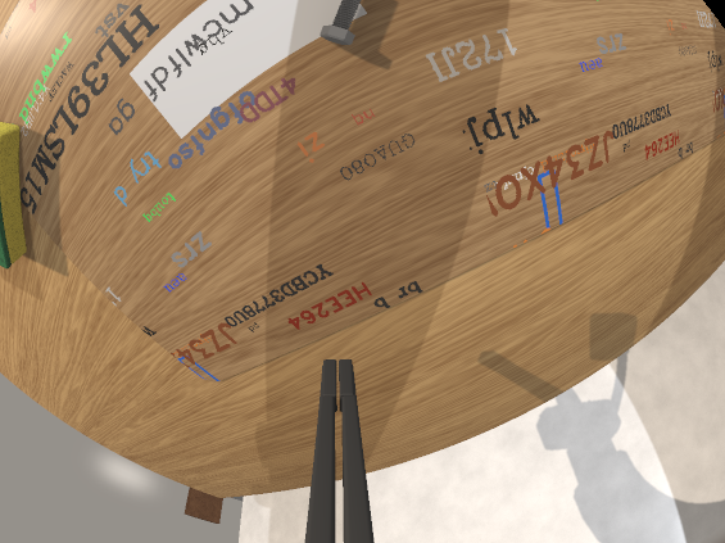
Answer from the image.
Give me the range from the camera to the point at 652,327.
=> By my estimate, the point at 652,327 is 227 mm from the camera.
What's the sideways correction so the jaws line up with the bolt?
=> The lateral move that lines the hand up with the bolt is 2 mm to the right.
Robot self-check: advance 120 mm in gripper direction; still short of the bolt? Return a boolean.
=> false
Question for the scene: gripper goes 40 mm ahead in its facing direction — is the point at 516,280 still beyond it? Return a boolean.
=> true
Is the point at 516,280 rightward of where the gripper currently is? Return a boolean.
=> true
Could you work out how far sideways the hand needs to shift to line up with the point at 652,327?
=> The lateral shift required before the jaws line up with the point at 652,327 is 420 mm to the right.
